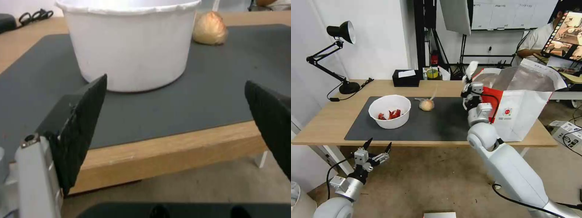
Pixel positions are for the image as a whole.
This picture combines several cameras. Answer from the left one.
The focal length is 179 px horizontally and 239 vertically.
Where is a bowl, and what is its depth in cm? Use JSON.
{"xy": [130, 36], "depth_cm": 22.8}
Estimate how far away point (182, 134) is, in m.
0.214
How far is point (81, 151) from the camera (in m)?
0.095
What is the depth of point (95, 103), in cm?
11.2
